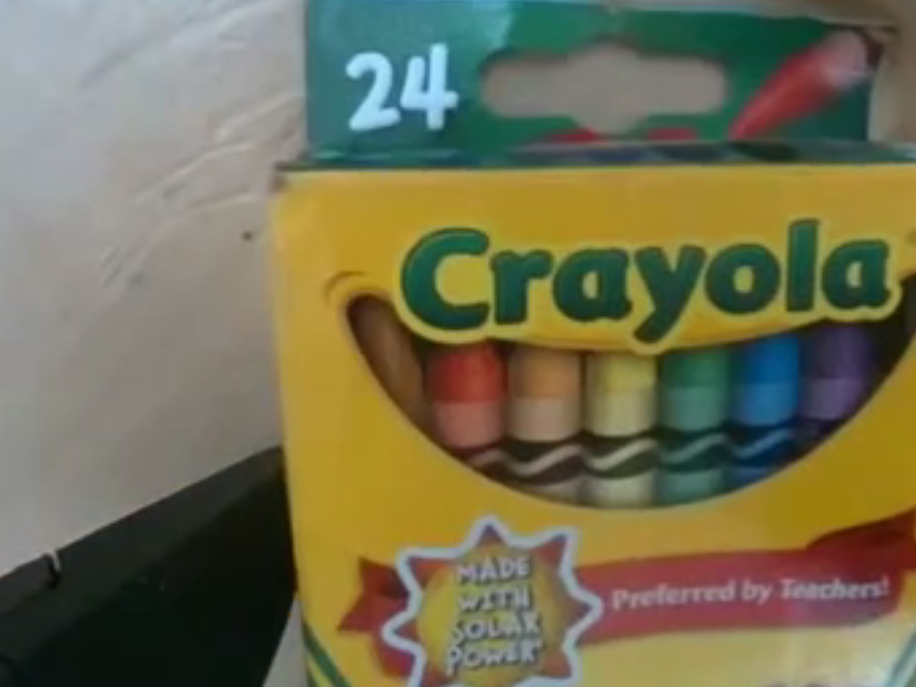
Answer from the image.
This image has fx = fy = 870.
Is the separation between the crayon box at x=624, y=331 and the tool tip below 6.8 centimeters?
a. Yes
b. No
a.
